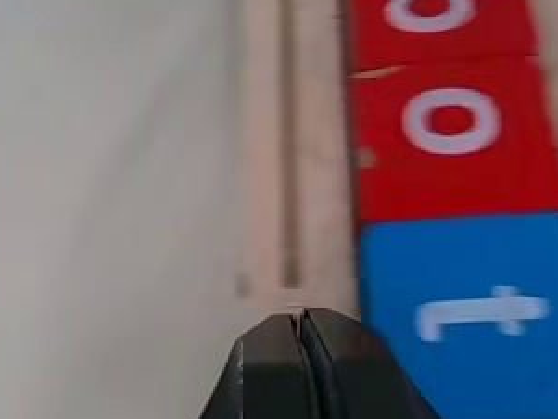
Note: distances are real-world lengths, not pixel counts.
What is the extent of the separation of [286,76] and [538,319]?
0.065 metres

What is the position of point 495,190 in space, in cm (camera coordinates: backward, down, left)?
(-11.6, -0.3, -3.4)

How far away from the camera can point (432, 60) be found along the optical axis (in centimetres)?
13.1

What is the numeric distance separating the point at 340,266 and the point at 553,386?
0.121 ft

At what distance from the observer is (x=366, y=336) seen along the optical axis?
0.263 feet

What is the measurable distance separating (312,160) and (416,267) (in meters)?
0.030

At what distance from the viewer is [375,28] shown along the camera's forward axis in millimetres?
136

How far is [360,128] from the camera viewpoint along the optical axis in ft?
0.412

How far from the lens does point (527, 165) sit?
118mm

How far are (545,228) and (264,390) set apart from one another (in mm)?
60

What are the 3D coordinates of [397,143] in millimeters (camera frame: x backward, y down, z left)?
(-123, -11, -20)

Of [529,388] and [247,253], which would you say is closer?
[529,388]

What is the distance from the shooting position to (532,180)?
11.6cm

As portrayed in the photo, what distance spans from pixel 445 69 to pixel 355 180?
0.026m

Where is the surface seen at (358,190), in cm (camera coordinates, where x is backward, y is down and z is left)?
(-12.1, -0.3, -1.3)

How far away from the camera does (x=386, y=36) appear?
0.135 m

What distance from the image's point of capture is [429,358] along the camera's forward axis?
0.102 meters

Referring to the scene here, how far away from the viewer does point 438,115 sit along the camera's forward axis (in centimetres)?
12.4
